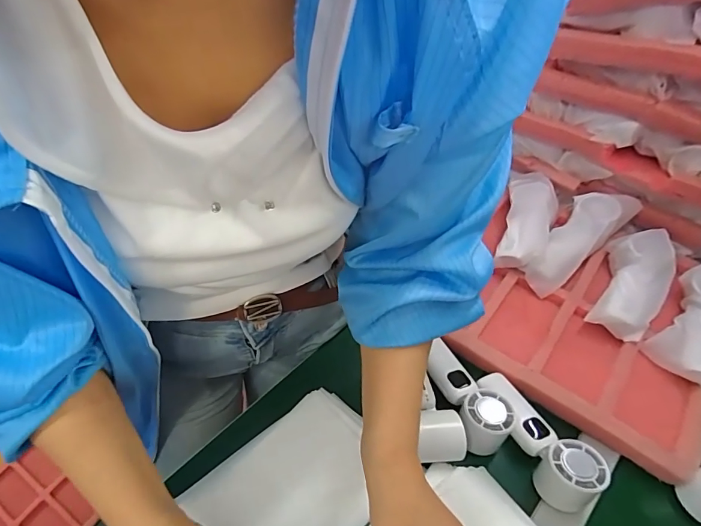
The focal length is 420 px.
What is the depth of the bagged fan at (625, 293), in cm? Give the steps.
Edge pixels: (658, 228), (623, 341)
Actual size ≈ 16.1 cm
Size in the image = √((658 − 623)² + (341 − 228)²) = 118 px
Distance = focal length × actual size / size in the image = 420 × 16.1 / 118 = 57.3 cm
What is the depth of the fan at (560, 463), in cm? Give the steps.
Edge pixels: (476, 382), (593, 498)
Actual size ≈ 18.5 cm
Size in the image = √((593 − 476)² + (498 − 382)²) = 165 px
Distance = focal length × actual size / size in the image = 420 × 18.5 / 165 = 47.1 cm
